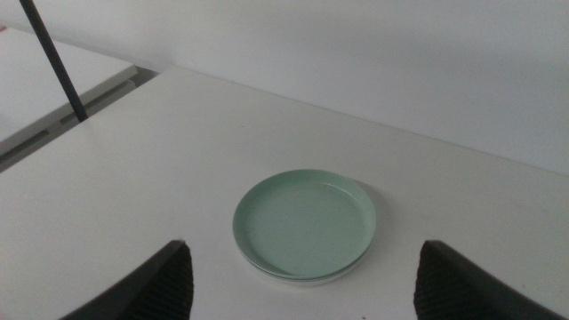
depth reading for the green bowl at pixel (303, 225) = 54.1 cm
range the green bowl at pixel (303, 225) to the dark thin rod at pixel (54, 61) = 53.8 cm
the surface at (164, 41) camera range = 90.6 cm
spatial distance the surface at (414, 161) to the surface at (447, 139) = 8.4 cm
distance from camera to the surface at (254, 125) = 72.9 cm
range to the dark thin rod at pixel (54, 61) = 72.0 cm
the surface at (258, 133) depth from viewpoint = 70.9 cm
